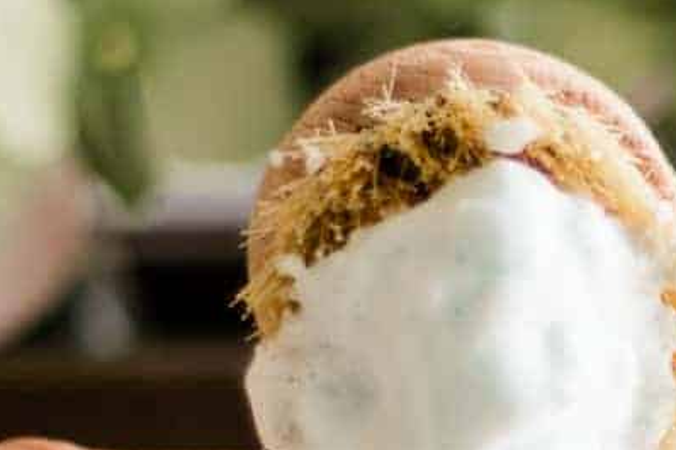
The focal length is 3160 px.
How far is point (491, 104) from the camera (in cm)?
30.3
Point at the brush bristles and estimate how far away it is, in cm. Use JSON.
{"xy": [578, 168], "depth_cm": 30.3}
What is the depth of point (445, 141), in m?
0.301
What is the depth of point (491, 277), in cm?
29.8
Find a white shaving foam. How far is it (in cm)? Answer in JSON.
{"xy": [476, 371], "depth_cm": 30.1}
